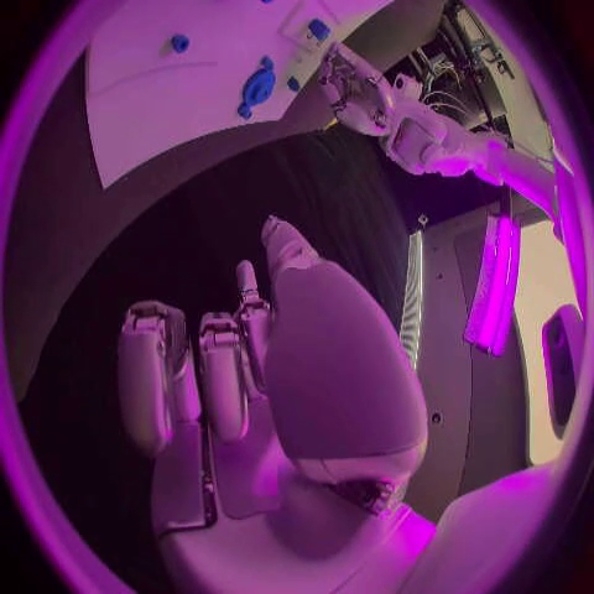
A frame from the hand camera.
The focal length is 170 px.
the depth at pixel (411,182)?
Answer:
196.1 cm
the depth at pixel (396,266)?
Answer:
179.9 cm
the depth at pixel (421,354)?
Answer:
132.3 cm
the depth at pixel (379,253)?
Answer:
151.5 cm
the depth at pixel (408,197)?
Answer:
211.1 cm
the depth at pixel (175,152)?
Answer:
18.9 cm
